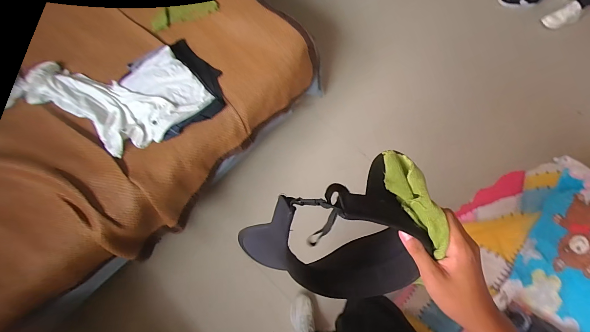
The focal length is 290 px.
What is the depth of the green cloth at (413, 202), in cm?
34.5
